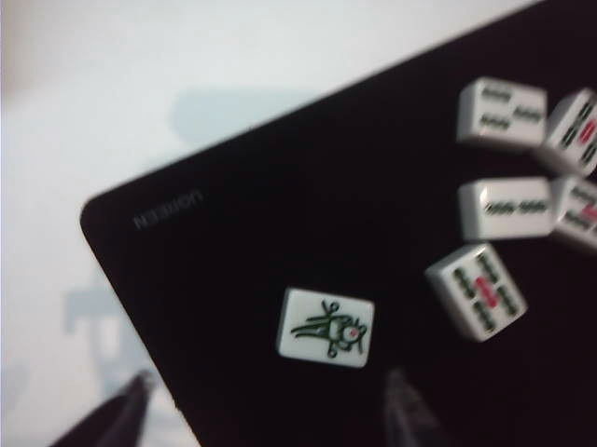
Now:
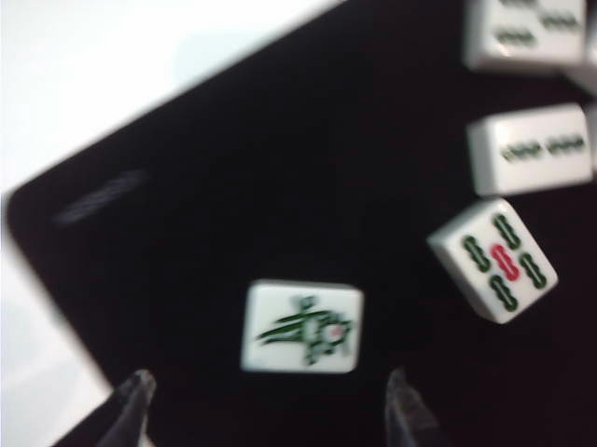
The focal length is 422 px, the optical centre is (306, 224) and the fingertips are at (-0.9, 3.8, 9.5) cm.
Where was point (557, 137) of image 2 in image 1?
[527, 200]
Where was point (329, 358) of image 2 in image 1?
[348, 353]
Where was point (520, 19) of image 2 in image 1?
[497, 109]
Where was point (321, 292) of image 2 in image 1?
[342, 301]
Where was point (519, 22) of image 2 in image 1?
[497, 112]
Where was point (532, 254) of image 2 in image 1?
[509, 287]
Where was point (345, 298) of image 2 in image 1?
[360, 307]
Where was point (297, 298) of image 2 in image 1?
[323, 303]
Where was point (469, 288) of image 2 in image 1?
[457, 311]
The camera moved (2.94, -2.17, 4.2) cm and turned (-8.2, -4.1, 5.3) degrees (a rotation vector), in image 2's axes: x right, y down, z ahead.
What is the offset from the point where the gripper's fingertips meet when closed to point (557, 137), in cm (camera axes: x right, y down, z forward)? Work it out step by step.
In image 1: (527, 200)
Lens distortion: small
Without the rotation = (527, 200) rotated by (8.2, 4.1, -5.3) degrees = (566, 113)
Disparity in y = 113 - 137 = -24 px
Pixels from centre = 113 - 224 = -111 px
Depth = (focal length · move down - pixels from centre · move ahead) / disparity = (422 · (-2.17) - (-111) · 4.2) / (-24) = (-915.74 - (-466.2)) / (-24) = -449.54 / (-24) = 18.7 cm
Right of the camera = (x - centre x) · depth / focal length = (557 - 306) · 18.7 / 422 = 11.1 cm
Down from the camera = (y - centre y) · depth / focal length = (137 - 224) · 18.7 / 422 = -3.9 cm
Offset = (right, down, depth) - fingertips = (11.1, -3.9, 18.7) - (-0.9, 3.8, 9.5) = (12.0, -7.7, 9.2) cm
Between the fingers? no
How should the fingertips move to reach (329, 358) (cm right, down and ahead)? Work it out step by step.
In image 1: (348, 353)
Lens distortion: small
Without the rotation = (348, 353) rotated by (8.2, 4.1, -5.3) degrees = (386, 285)
Disparity in y = 285 - 358 = -73 px
Pixels from centre = 285 - 224 = 61 px
Depth = (focal length · move down - pixels from centre · move ahead) / disparity = (422 · (-2.17) - 61 · 4.2) / (-73) = (-915.74 - 256.2) / (-73) = -1171.94 / (-73) = 16.1 cm
Right of the camera = (x - centre x) · depth / focal length = (329 - 306) · 16.1 / 422 = 0.9 cm
Down from the camera = (y - centre y) · depth / focal length = (358 - 224) · 16.1 / 422 = 5.1 cm
Offset = (right, down, depth) - fingertips = (0.9, 5.1, 16.1) - (-0.9, 3.8, 9.5) = (1.8, 1.3, 6.6) cm
Between the fingers? no
